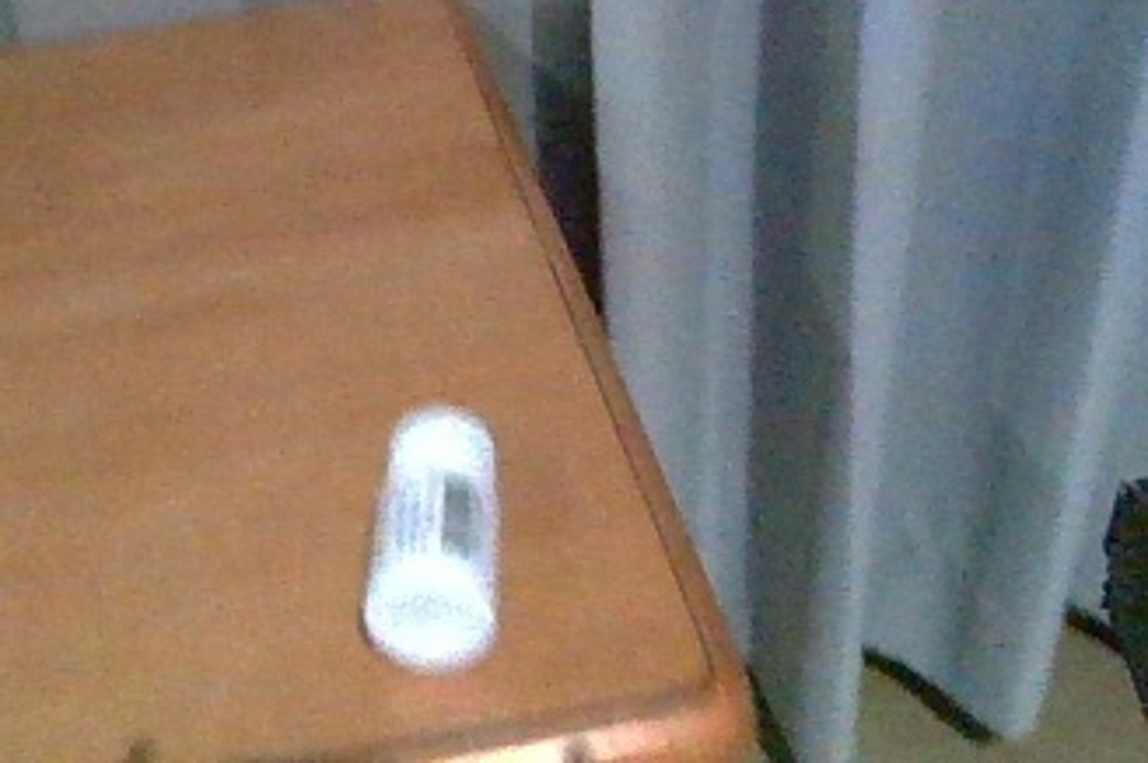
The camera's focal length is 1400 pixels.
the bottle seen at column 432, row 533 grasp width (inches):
1.2
